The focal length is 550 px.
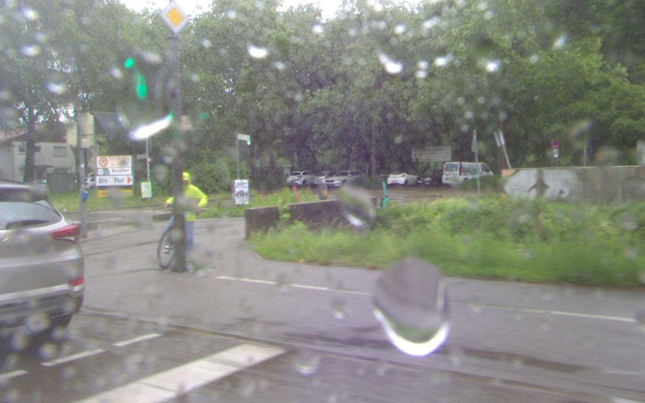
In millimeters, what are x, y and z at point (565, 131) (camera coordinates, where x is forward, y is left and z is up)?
(31783, -14232, 3924)

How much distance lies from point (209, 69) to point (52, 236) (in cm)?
5736

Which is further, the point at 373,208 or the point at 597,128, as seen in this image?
the point at 597,128

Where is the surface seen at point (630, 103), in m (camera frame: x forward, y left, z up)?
(29.14, -16.67, 5.09)

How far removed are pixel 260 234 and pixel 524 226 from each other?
21.5ft

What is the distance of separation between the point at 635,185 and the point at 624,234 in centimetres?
254

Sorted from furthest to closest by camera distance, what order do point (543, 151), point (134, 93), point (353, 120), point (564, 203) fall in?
1. point (543, 151)
2. point (134, 93)
3. point (353, 120)
4. point (564, 203)

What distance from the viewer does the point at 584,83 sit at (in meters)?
32.7

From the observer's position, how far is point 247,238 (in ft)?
40.8

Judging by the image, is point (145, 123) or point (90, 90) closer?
point (145, 123)

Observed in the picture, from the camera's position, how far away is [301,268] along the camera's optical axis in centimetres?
918

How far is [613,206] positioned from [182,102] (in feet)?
38.4

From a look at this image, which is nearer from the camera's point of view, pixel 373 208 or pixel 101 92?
pixel 373 208

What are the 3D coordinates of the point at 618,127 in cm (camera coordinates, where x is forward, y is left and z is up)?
(2900, -1587, 381)

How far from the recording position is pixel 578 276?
7214 mm

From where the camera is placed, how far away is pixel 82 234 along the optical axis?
5.44 meters

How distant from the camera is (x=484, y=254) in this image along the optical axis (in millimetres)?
8331

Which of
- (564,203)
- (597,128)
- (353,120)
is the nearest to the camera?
(564,203)

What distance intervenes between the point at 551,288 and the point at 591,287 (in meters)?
0.49

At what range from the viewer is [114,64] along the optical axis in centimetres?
4457

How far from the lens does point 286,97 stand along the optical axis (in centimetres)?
4824

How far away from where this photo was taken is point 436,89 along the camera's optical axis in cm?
3970

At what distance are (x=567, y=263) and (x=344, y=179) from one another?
41.7 metres
